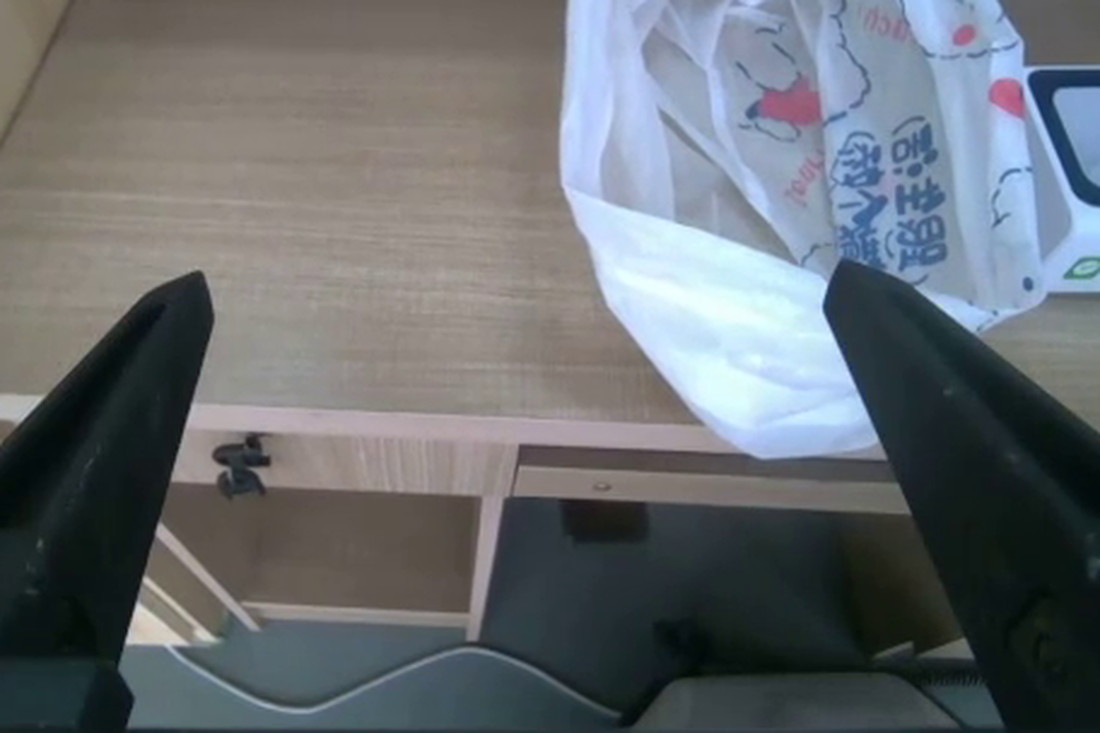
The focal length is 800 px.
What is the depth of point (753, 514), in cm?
111.2
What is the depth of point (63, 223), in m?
0.451
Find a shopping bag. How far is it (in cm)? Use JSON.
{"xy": [758, 145], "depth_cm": 49.3}
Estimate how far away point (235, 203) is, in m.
0.461
